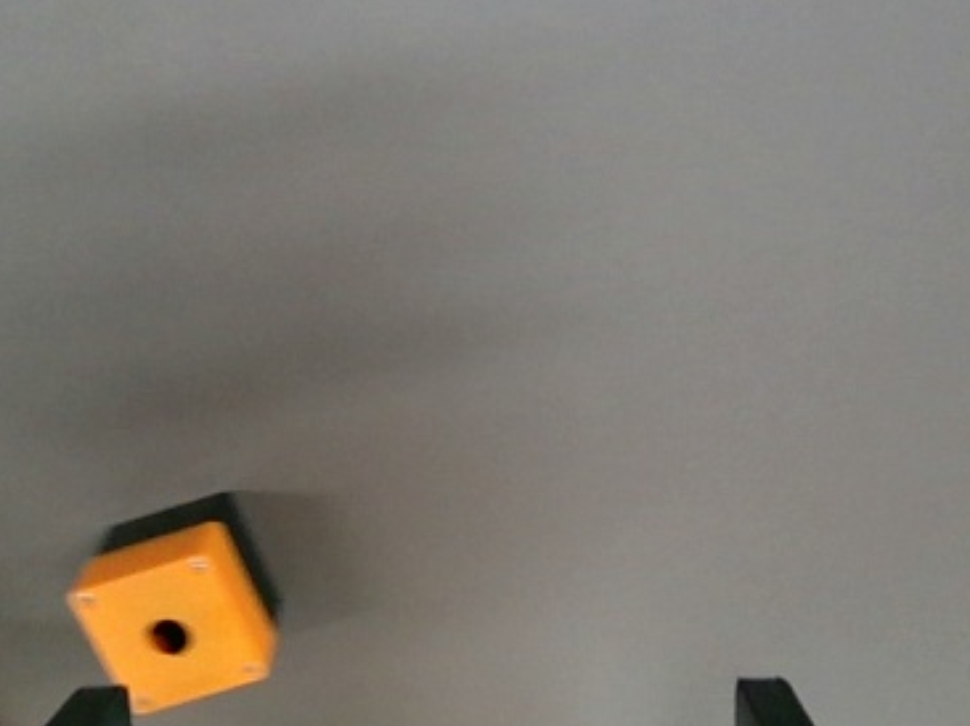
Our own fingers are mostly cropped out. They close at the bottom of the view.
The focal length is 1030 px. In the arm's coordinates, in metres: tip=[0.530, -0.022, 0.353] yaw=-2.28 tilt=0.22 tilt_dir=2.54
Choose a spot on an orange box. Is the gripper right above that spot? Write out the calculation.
Orange box: at (173, 602)
Going straight down, the gripper lands at: (453, 209)
Offset right in the image ≈ -0.139 m
Offset up in the image ≈ -0.177 m
Image right, in the arm's axes = (cos(yaw), sin(yaw)) = (cos(-2.28), sin(-2.28)) = (-0.651, -0.759)
Image up, in the arm's axes = (-sin(yaw), cos(yaw)) = (0.759, -0.651)
Move = offset right * image right + offset up * image up = -0.139 * (-0.651, -0.759) + (-0.177) * (0.759, -0.651) = (-0.044, 0.221) m
Goal = tip + move = (0.530, -0.022) + (-0.044, 0.221) = (0.486, 0.199) m
Length of the move = sqrt((-0.044)^2 + 0.221^2) = 0.225 m
Lined up (within 0.02 m)? 0.225 >= 0.02, so no
